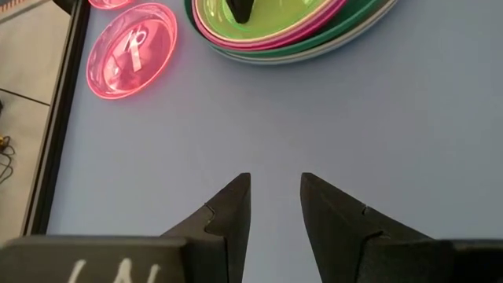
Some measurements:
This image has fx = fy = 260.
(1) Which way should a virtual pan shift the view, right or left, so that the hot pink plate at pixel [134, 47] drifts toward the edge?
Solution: right
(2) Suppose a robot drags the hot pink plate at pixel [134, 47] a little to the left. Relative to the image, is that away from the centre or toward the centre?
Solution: away from the centre
